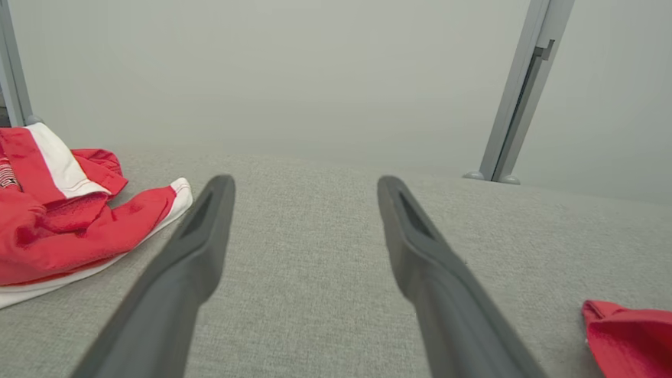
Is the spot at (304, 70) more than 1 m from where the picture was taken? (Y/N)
N
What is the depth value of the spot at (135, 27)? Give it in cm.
68.2 cm from the camera.
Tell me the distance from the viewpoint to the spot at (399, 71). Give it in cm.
67.8 cm, roughly.
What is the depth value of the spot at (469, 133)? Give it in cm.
About 72.6 cm.
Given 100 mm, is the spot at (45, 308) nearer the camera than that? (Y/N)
N
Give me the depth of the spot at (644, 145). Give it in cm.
70.5 cm.
